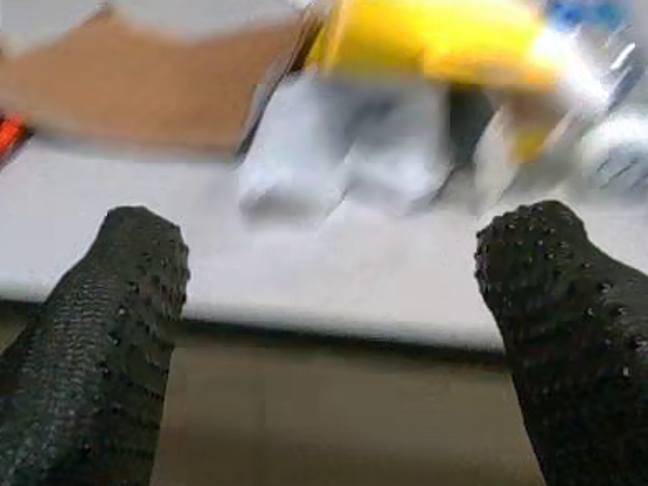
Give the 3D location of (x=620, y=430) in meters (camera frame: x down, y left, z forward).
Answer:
(0.019, -0.030, 0.071)

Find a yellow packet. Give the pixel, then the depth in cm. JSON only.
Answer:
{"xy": [449, 33], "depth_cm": 22.0}

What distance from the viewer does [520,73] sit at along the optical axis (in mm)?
220

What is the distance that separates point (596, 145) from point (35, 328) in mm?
213

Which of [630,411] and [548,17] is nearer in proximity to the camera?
[630,411]

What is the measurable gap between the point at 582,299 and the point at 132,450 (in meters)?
0.053

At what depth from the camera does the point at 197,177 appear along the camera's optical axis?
0.271 metres

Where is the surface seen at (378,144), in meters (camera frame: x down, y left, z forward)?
(-0.037, -0.020, 0.244)

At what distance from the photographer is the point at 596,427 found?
0.074 meters

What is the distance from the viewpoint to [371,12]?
0.712 feet

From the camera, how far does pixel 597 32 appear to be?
0.250m

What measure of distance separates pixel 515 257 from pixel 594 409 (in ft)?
0.090

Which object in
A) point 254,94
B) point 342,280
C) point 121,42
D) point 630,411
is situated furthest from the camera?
point 121,42

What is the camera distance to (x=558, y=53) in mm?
227

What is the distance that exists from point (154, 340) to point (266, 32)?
32.5 cm

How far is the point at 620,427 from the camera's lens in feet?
0.231

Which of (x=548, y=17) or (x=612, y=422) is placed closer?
(x=612, y=422)

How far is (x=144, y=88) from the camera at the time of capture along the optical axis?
343 millimetres
